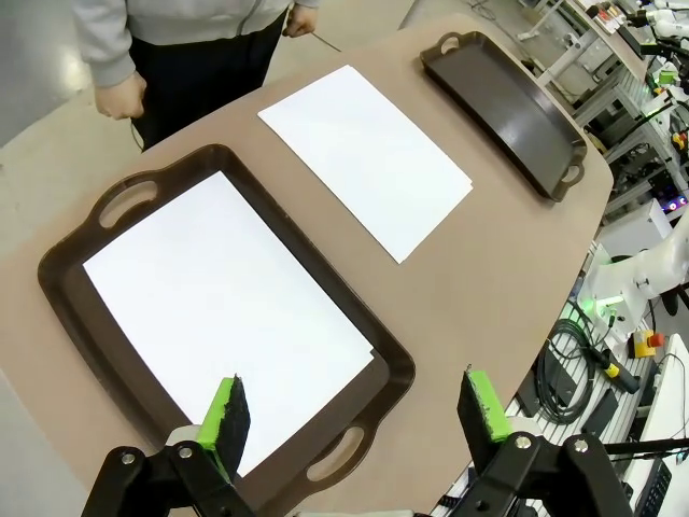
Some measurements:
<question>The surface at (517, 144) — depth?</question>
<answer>Around 0.70 m.</answer>
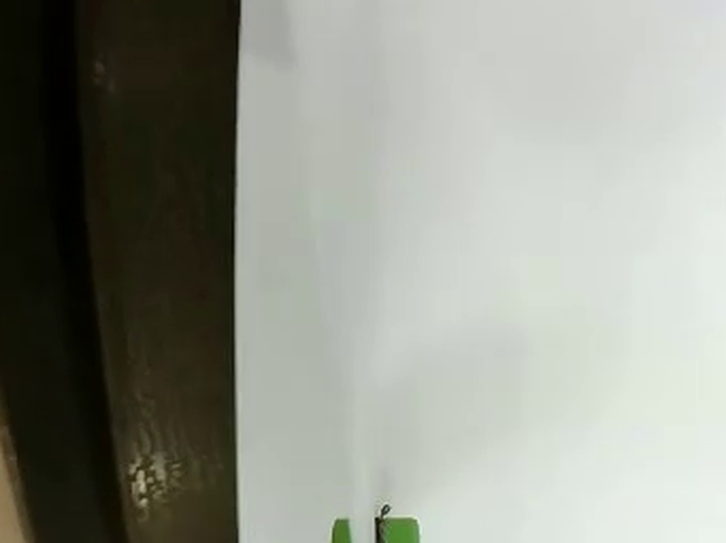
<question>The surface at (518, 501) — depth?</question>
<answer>Around 0.19 m.</answer>
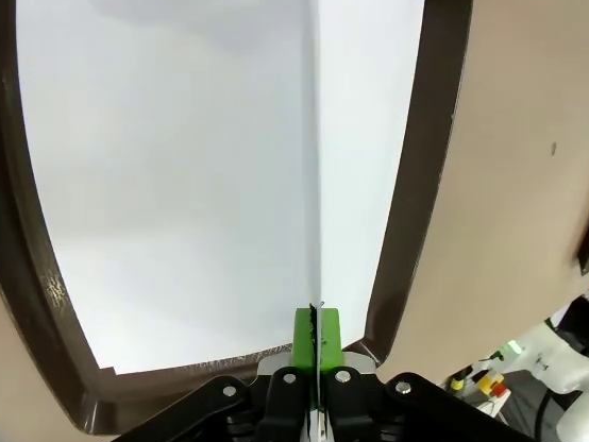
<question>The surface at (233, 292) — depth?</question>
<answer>Around 0.26 m.</answer>
